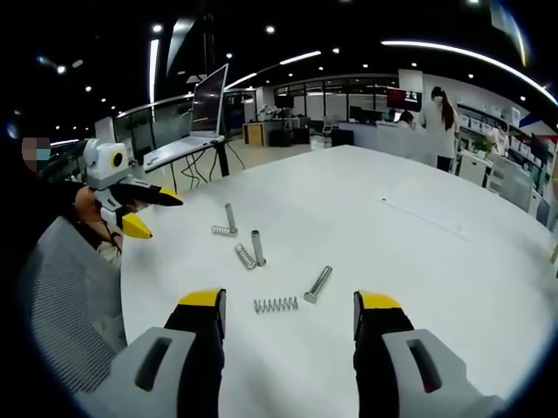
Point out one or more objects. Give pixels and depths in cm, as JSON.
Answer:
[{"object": "laptop", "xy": [207, 109], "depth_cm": 51.9}]

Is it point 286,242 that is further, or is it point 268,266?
point 286,242

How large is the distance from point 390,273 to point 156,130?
6.364 metres

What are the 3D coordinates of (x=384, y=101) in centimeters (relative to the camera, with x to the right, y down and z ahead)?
(291.9, -334.3, 420.5)

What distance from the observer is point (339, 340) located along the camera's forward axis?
15.9 cm

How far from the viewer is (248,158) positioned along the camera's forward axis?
12.956ft

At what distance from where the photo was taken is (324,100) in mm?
5077

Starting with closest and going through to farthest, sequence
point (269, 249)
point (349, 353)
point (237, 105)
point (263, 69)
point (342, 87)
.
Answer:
1. point (349, 353)
2. point (269, 249)
3. point (263, 69)
4. point (342, 87)
5. point (237, 105)

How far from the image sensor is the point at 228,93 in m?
5.035

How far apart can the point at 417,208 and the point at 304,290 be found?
0.358m

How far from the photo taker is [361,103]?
4615 millimetres

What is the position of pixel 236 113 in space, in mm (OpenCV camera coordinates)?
(-1663, -3367, 5432)

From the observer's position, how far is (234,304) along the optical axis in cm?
20.9

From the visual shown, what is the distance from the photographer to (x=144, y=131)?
4055mm

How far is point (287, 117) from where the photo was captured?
4.940 m

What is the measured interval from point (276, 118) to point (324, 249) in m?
5.360

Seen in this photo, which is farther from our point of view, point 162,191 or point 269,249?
point 269,249

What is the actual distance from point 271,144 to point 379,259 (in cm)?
507.3
